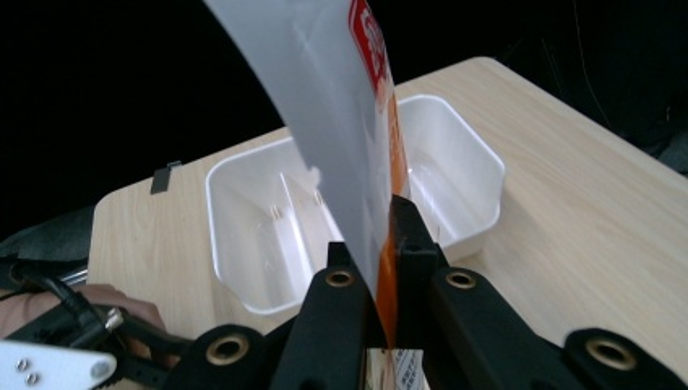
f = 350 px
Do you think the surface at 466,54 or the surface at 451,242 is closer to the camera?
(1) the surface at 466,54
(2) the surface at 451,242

2

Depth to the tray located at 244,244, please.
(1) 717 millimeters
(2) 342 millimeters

2

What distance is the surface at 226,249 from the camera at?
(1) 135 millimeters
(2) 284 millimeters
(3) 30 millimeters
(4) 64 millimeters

2

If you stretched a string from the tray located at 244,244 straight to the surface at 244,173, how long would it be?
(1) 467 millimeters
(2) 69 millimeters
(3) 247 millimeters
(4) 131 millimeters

2

